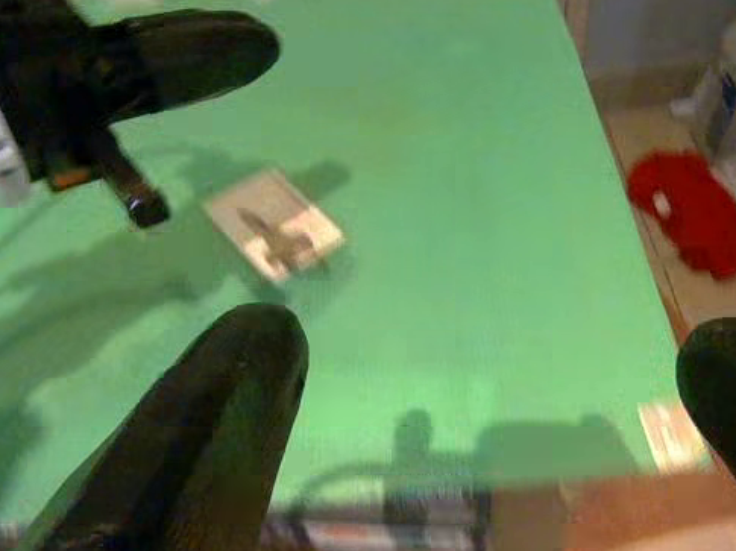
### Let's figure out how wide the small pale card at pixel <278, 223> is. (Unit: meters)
0.05 meters

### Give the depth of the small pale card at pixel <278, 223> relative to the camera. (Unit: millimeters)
351 millimeters

